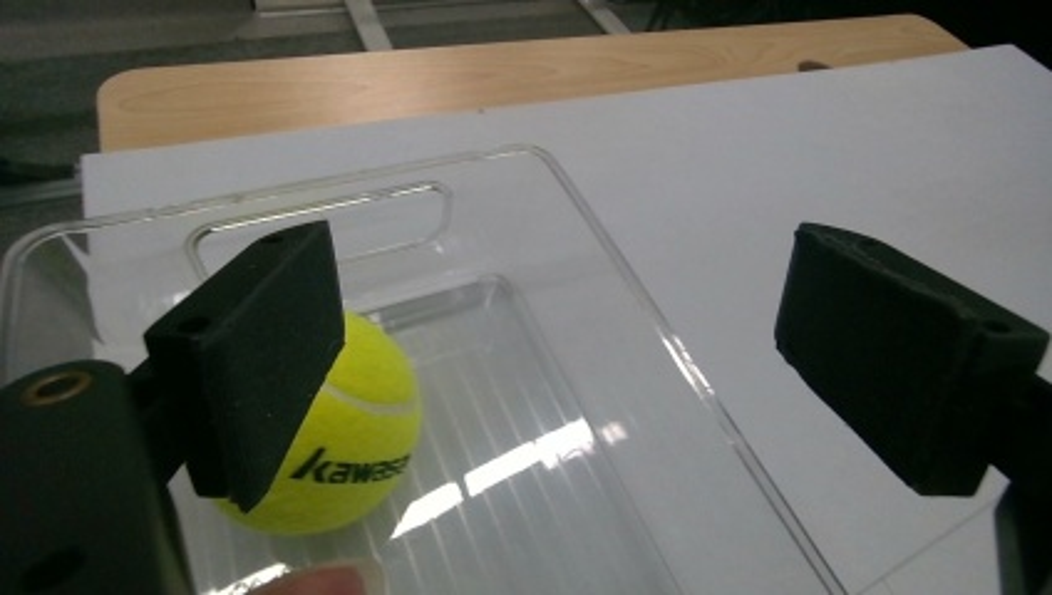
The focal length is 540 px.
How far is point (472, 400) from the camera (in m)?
0.21
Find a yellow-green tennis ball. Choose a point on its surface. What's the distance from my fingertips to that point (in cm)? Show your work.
Where the fingertips would meet: pixel (549, 274), depth: about 10.8 cm
Yellow-green tennis ball: pixel (361, 430), depth: about 14.2 cm
Forward = object depth - fingertip depth = 14.2 - 10.8 = 3.4 cm
Right of the fingertips: about -4.8 cm
Down from the fingertips: about 4.0 cm
Straight-line distance = sqrt(forward^2 + right^2 + down^2) = sqrt(3.4^2 + (-4.8)^2 + 4.0^2) = 7.1 cm
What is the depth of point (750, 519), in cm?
20.8
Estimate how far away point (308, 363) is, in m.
0.09
